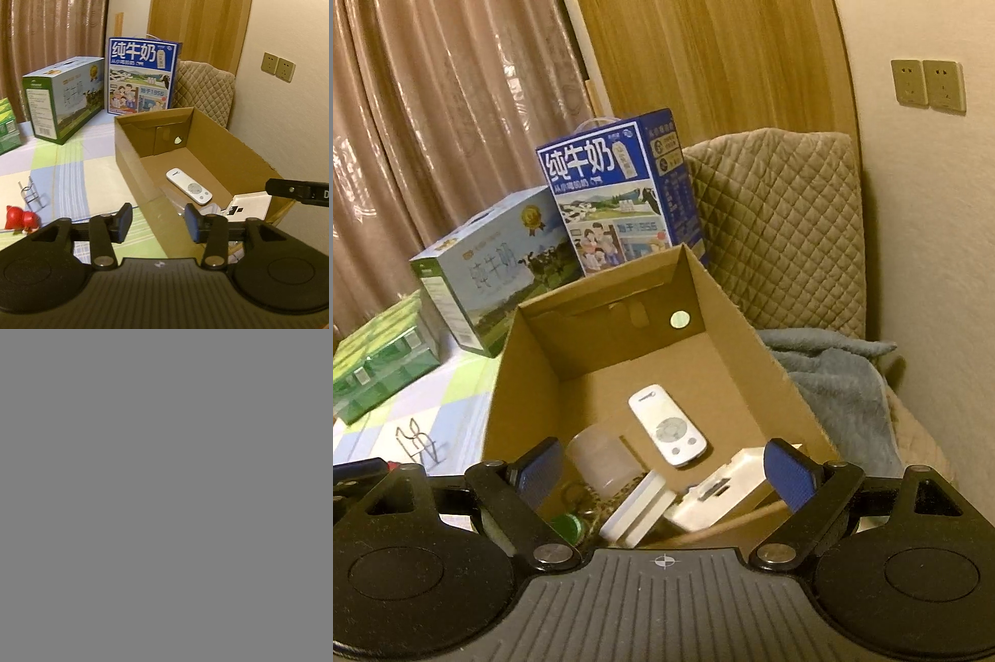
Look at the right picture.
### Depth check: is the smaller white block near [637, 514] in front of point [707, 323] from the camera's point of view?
yes

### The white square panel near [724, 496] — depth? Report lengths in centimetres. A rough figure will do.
27 cm

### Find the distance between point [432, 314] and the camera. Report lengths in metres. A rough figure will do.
0.73 m

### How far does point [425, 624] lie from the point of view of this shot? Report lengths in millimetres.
31 mm

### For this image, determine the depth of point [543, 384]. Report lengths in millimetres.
424 mm

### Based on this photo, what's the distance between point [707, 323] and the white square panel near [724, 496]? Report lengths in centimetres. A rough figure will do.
24 cm

